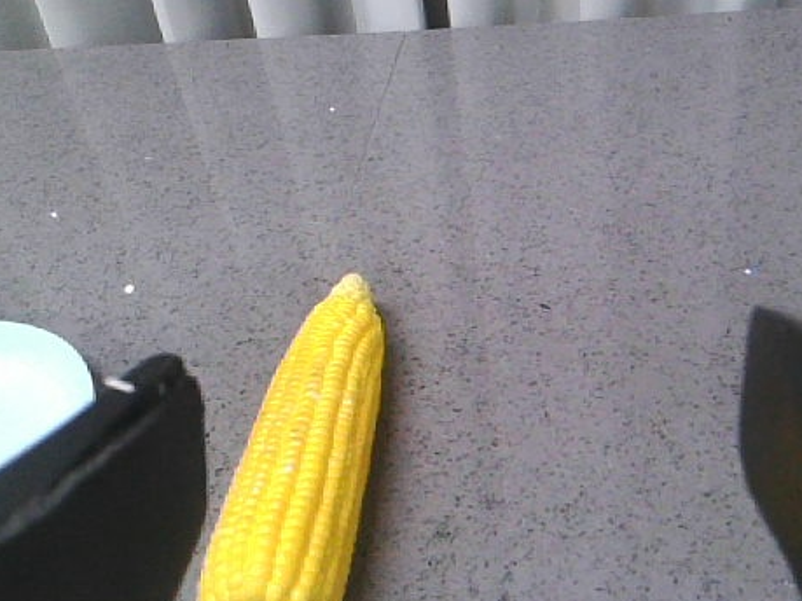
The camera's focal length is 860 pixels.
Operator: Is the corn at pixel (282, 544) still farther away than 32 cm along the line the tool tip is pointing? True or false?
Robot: false
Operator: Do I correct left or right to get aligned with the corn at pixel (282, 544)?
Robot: left
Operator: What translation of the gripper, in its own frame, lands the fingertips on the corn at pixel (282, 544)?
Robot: 6.3 cm to the left, 14.4 cm down and 12.6 cm forward
